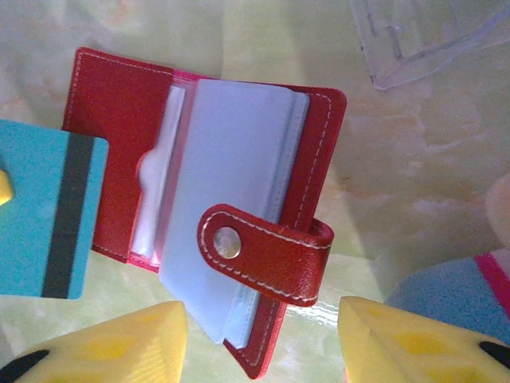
Prompt: what sideways move puts the gripper in line with the card holder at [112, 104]?
Response: left 77 millimeters

Prompt: In image space from the wrist cam, does the gripper go up or down toward the card holder?
Response: up

Prompt: How far is the teal credit card from me, looking through this camera?
Response: 155 millimeters

Prompt: What depth does the camera see the card holder at?
Response: 161 millimeters

